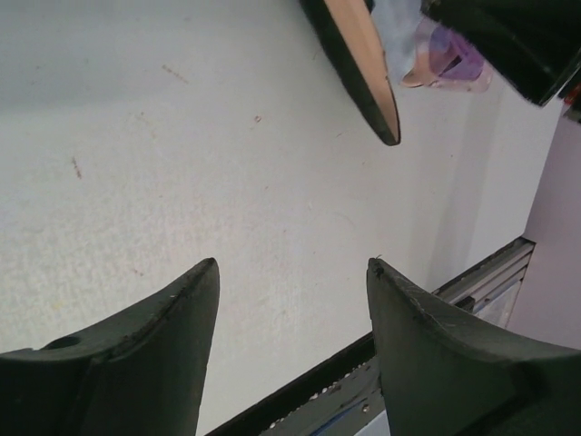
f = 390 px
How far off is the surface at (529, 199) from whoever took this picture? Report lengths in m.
0.603 metres
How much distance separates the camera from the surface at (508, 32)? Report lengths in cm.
17.7 centimetres
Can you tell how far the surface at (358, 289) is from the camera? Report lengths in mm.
382 millimetres
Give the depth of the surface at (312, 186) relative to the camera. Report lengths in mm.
291 millimetres
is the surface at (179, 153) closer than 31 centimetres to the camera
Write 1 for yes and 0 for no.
1
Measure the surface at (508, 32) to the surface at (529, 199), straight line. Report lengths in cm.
51.0 centimetres
